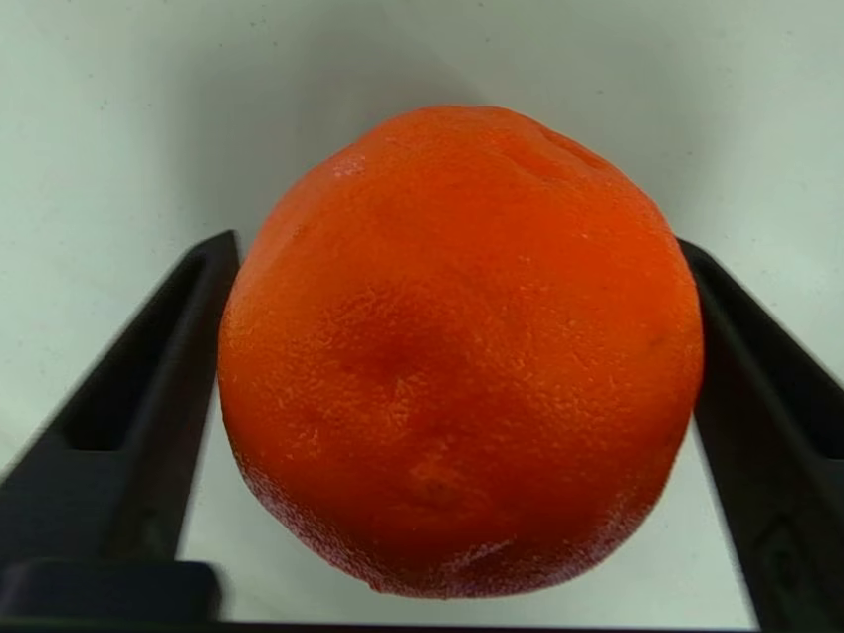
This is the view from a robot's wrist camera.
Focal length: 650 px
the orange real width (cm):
5.8
